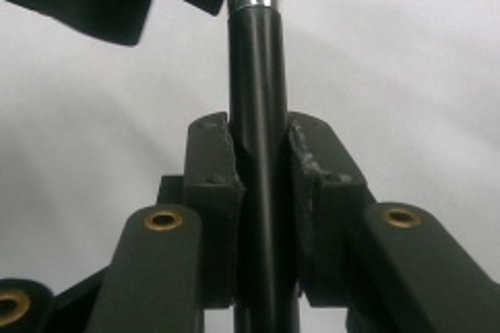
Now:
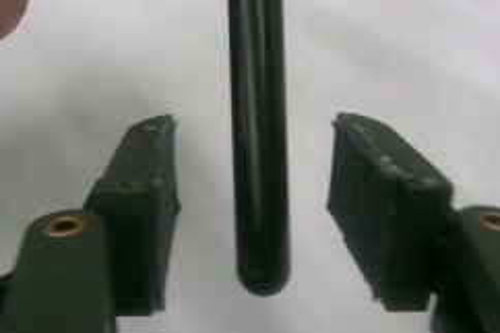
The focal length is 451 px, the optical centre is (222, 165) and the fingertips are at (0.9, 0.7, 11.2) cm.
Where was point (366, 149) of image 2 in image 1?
[297, 147]
